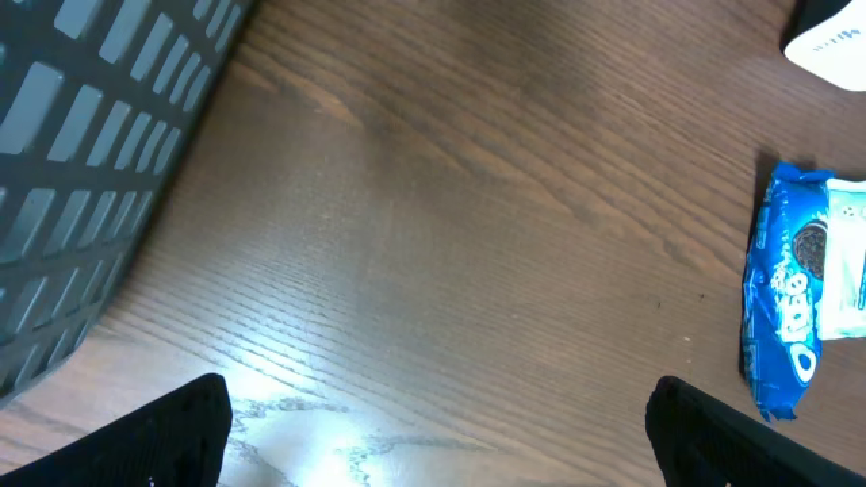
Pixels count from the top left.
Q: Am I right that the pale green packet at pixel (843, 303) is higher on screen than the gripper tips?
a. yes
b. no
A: a
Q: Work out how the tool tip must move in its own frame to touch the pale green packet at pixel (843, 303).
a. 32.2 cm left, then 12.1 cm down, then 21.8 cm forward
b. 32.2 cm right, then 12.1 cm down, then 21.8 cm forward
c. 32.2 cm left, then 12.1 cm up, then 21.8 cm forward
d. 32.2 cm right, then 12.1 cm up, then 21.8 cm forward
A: b
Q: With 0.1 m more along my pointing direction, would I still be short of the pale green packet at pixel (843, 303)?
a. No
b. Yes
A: b
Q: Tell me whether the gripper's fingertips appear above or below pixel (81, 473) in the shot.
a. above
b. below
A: a
